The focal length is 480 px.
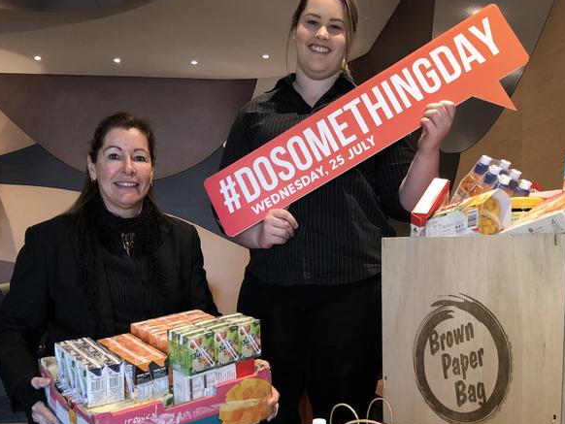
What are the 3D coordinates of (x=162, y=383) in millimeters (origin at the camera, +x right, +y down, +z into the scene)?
(-234, 336, 954)

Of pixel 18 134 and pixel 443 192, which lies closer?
pixel 443 192

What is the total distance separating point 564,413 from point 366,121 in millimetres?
766

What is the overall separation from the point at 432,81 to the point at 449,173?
5.56ft

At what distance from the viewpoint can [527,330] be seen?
80 cm

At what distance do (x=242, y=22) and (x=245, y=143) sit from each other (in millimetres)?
3181

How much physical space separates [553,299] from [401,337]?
1.09 ft

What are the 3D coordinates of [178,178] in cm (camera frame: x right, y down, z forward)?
(-127, -41, 592)

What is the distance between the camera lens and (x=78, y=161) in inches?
229

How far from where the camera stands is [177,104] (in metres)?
5.93

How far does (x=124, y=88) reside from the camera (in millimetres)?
5868

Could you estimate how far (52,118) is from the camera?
580 cm

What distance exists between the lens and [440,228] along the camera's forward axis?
0.97 metres

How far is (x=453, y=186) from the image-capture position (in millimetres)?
2763

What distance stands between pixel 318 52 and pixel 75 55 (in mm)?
4608

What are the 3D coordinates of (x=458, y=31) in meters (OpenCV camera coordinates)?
(0.43, -0.44, 1.18)

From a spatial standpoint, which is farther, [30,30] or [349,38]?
[30,30]

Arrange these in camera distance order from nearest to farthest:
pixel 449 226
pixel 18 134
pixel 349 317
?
pixel 449 226, pixel 349 317, pixel 18 134

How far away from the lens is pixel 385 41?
4074 mm

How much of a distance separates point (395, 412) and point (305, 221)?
51cm

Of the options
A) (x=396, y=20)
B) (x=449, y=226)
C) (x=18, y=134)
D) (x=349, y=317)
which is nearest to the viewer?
(x=449, y=226)

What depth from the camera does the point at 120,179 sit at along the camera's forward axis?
1.43m
